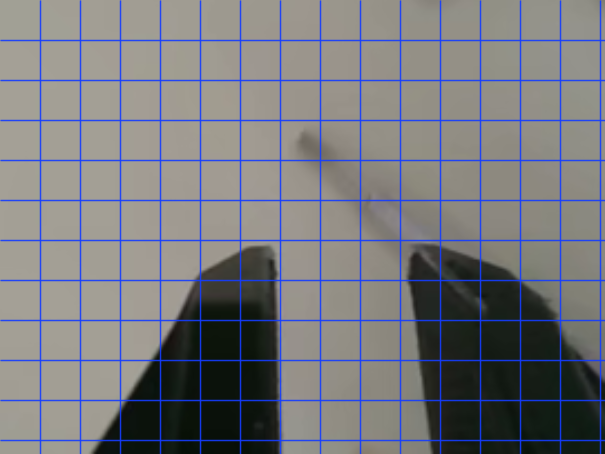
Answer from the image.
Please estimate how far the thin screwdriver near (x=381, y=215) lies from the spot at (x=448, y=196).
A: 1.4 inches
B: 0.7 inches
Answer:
B: 0.7 inches
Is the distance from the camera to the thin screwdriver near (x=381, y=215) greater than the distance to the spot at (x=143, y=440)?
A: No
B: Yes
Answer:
B: Yes
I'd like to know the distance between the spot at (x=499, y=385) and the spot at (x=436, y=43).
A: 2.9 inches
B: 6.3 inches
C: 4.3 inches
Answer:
B: 6.3 inches
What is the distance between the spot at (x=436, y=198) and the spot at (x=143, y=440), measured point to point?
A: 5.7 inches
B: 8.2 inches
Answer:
A: 5.7 inches
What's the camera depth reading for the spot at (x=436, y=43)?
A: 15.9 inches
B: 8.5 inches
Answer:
B: 8.5 inches
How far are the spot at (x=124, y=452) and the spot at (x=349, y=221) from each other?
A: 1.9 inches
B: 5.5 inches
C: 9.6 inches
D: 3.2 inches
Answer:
B: 5.5 inches
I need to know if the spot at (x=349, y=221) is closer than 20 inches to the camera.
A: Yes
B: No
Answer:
A: Yes
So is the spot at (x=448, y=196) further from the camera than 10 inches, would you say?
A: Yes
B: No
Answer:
B: No
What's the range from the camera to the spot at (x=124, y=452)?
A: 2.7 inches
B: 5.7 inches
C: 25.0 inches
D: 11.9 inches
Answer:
A: 2.7 inches
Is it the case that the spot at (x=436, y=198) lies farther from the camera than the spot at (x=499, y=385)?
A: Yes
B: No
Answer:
A: Yes
